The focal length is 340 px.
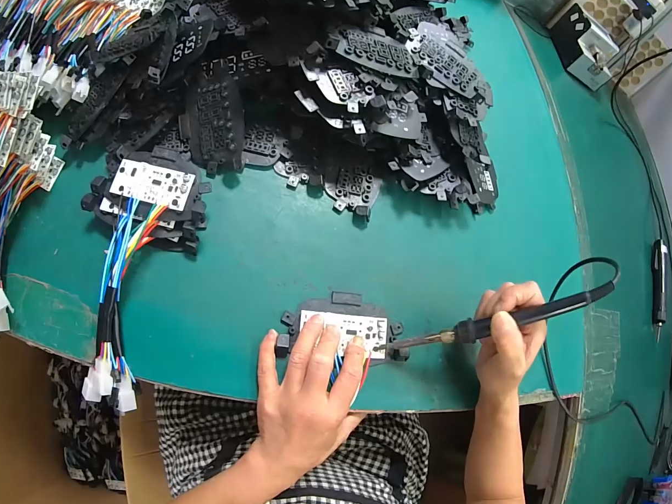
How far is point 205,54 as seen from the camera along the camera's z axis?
0.309 m

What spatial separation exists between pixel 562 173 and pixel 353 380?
1.582 ft

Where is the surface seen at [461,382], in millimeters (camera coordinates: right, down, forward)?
(133, 140, 320)

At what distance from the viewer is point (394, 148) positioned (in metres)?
0.352

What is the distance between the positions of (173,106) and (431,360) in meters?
0.386

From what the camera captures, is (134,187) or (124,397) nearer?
(124,397)

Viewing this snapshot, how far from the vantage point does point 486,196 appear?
0.382 meters

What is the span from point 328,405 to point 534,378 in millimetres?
272

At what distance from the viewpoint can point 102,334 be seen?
230mm

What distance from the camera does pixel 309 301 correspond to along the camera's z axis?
0.308 metres

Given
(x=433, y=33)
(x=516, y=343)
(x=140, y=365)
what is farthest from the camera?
(x=433, y=33)

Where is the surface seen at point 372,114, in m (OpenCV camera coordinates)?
(0.035, -0.131, 0.300)

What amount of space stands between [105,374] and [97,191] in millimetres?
169

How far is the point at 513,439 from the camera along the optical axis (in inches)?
10.92

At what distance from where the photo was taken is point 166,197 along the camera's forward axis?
0.890 feet

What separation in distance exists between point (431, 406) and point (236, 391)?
194mm

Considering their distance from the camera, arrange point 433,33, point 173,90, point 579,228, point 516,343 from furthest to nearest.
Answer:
point 579,228 → point 433,33 → point 173,90 → point 516,343

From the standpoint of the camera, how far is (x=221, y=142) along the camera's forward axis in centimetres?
31.4

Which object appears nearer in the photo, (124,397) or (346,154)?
(124,397)

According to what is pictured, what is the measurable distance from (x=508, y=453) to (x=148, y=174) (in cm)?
45.6

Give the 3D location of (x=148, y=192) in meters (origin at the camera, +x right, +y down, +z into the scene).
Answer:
(-0.171, -0.054, 0.268)

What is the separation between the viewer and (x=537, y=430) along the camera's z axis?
0.694 meters

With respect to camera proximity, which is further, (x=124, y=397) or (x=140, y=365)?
(x=140, y=365)
